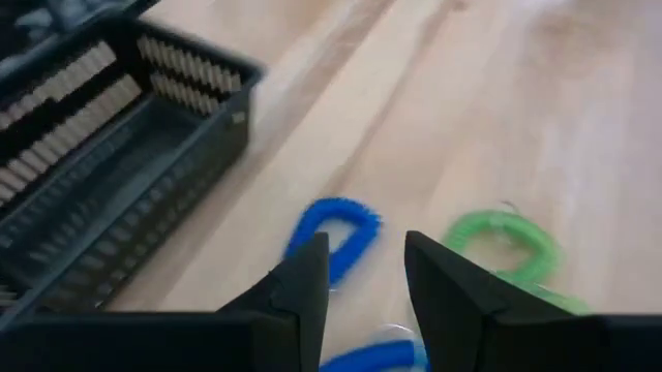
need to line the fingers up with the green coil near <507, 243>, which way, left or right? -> Hmm, right.
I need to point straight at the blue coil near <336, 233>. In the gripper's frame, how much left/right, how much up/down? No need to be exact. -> The sideways and vertical offset from the gripper's axis to the blue coil near <336, 233> is 1cm left and 3cm down.
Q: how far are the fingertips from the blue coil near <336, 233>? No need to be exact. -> 7cm in a straight line.
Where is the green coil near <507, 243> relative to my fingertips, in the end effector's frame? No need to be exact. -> The gripper should go 8cm right, 3cm down and 5cm forward.
